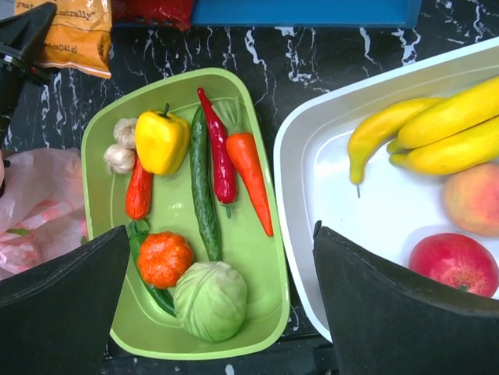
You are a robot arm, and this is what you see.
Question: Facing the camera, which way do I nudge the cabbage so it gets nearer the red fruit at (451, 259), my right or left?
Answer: Left

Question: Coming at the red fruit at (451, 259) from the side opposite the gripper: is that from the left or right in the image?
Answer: Right

